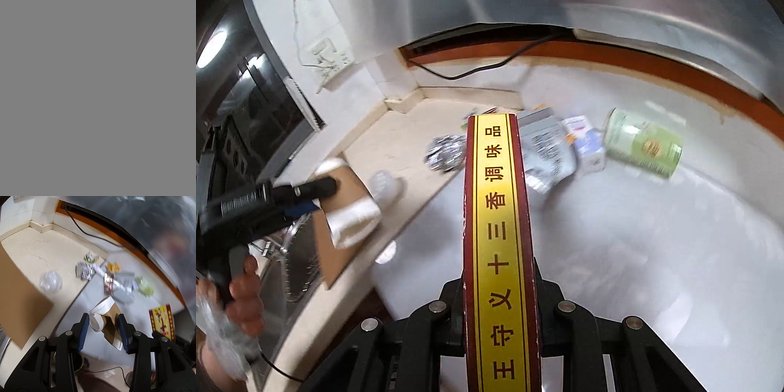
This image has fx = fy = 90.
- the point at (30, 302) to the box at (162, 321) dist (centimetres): 37
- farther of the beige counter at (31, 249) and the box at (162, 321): beige counter
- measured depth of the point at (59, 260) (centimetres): 33
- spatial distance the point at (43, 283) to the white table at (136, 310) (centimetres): 38
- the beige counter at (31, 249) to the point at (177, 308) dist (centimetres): 93
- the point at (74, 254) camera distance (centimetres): 39
